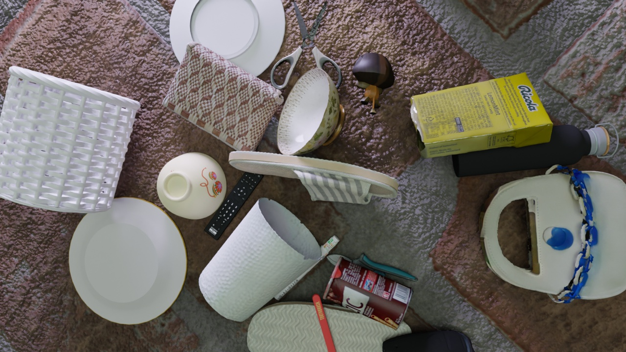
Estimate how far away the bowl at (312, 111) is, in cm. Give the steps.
Endpoints: (321, 68), (292, 155)
Real size ~ 14.3 cm
Apparent size = sqrt((321 - 292)**2 + (155 - 68)**2) = 92 px
Focal length ~ 450 px
Depth = focal length * real size / apparent size = 450 * 14.3 / 92 = 69.9 cm
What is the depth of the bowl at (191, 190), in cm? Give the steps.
Endpoints: (156, 185), (226, 185)
Real size ~ 11.8 cm
Apparent size = 226 - 156 = 70 px
Depth = focal length * real size / apparent size = 450 * 11.8 / 70 = 75.9 cm
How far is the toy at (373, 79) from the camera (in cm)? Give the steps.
Endpoints: (360, 56), (375, 113)
Real size ~ 9.4 cm
Apparent size = sqrt((375 - 360)**2 + (113 - 56)**2) = 59 px
Depth = focal length * real size / apparent size = 450 * 9.4 / 59 = 71.7 cm
